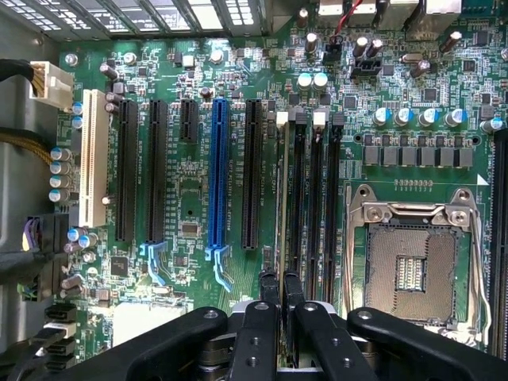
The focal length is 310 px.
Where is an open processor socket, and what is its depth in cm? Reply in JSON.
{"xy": [413, 265], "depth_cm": 18.2}
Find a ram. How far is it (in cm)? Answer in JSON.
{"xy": [281, 199], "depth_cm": 19.1}
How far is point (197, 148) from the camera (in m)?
0.200
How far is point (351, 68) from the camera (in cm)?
18.8
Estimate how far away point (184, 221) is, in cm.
20.1
